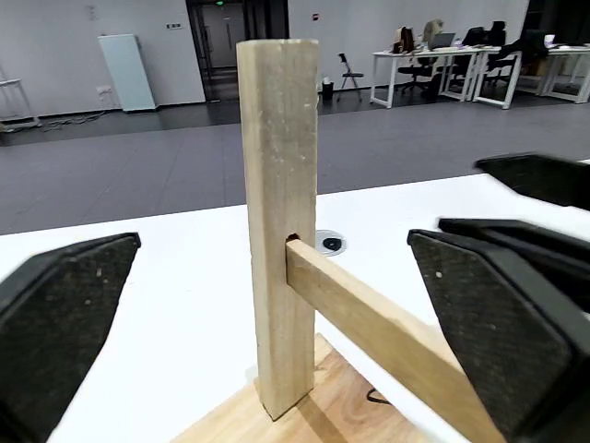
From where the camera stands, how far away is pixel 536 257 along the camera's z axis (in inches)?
5.21

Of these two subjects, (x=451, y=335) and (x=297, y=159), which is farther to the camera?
(x=297, y=159)

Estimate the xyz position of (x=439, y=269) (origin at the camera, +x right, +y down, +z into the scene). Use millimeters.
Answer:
(43, 11, 81)

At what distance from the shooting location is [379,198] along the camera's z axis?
524 millimetres

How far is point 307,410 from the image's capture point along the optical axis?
0.689 ft

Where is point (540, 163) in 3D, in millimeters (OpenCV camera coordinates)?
(164, -44, 183)

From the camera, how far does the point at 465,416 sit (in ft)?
0.318

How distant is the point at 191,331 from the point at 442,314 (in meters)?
0.269

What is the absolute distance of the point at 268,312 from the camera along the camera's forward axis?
0.547 ft

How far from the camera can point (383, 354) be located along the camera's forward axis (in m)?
0.118

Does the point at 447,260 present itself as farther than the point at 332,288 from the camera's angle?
No

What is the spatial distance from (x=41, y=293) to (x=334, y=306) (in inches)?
4.28

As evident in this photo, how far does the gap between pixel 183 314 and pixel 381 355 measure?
252 millimetres

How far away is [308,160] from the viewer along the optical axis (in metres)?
0.145

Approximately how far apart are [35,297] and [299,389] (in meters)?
0.196

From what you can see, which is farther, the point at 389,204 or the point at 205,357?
the point at 389,204

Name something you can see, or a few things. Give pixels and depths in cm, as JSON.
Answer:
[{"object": "leg", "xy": [277, 185], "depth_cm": 13.9}]

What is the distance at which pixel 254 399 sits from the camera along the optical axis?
22.4 cm
